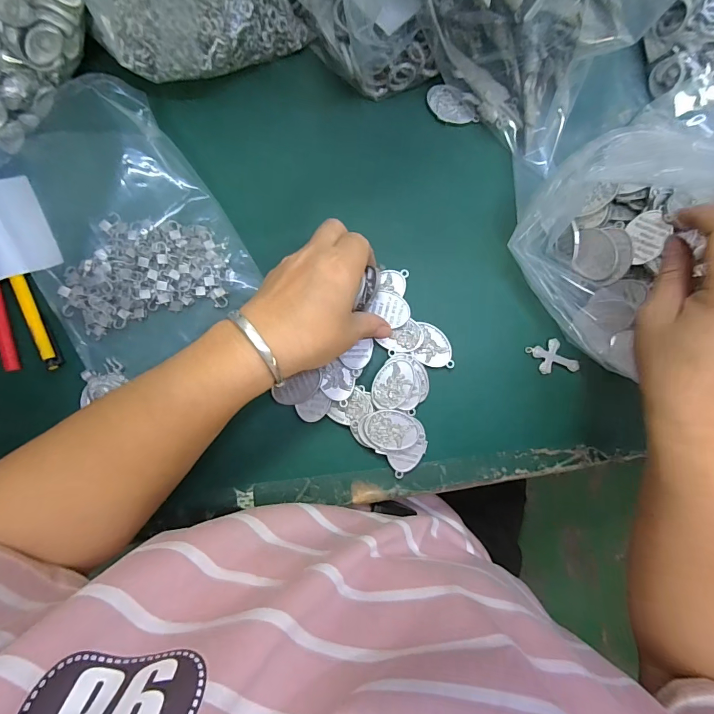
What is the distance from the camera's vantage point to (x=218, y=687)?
5.51 inches

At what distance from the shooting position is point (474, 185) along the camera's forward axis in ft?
1.065

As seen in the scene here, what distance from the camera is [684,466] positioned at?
0.737 ft

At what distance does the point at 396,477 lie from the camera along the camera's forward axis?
0.307m

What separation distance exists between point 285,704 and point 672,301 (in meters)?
0.284

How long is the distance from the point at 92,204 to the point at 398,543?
1.097 feet

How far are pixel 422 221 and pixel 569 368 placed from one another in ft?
0.562

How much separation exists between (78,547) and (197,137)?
29.7cm

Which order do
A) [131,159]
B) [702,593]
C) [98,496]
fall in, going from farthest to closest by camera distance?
1. [131,159]
2. [702,593]
3. [98,496]

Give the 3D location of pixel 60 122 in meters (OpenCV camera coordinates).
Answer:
(-0.221, -0.175, 0.292)

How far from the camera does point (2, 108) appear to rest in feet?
0.894

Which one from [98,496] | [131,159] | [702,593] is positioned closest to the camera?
[98,496]

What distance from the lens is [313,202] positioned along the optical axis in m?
0.324

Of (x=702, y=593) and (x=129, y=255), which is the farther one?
(x=129, y=255)

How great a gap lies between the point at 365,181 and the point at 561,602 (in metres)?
0.899

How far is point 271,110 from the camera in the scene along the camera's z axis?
321 mm

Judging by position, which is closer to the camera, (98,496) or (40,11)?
(98,496)

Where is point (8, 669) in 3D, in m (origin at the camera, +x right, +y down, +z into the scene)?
(-0.112, 0.101, 0.126)

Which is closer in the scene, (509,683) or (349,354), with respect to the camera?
(509,683)

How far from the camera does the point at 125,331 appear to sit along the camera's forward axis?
30.1cm

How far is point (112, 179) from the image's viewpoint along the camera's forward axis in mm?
292

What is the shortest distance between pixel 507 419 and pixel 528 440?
0.024 m

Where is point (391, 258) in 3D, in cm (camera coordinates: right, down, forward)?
(2.9, -8.2, 32.7)
